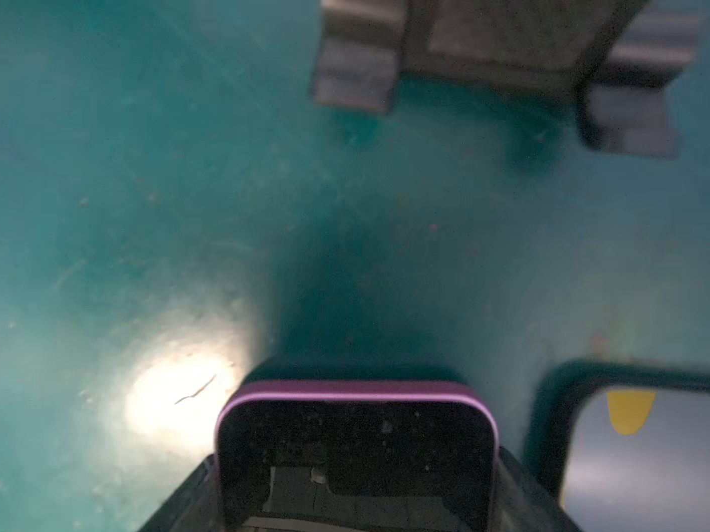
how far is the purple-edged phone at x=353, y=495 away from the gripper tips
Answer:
0.011 meters
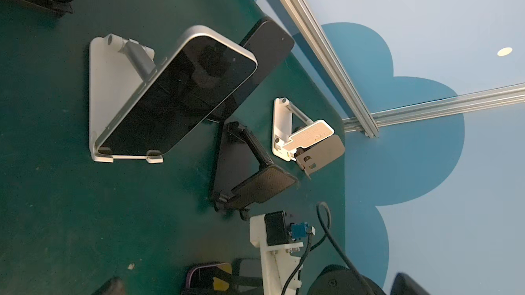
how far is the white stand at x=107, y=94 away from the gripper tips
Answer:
0.226 meters
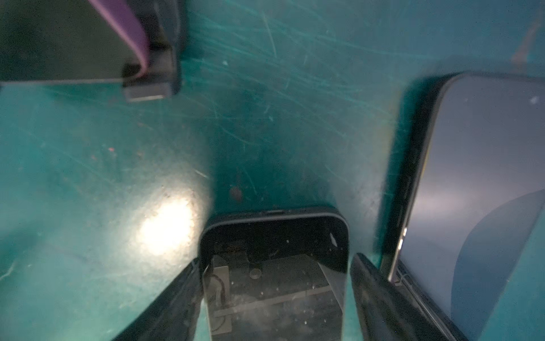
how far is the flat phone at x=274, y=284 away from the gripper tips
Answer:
0.009 meters
